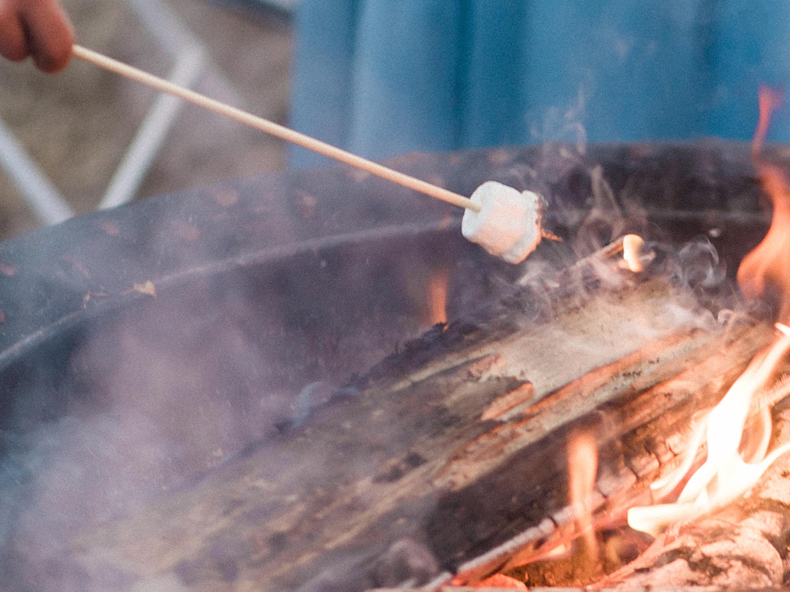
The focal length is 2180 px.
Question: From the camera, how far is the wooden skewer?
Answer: Depth: 1009 millimetres.

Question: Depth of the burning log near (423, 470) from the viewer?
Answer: Roughly 943 millimetres.

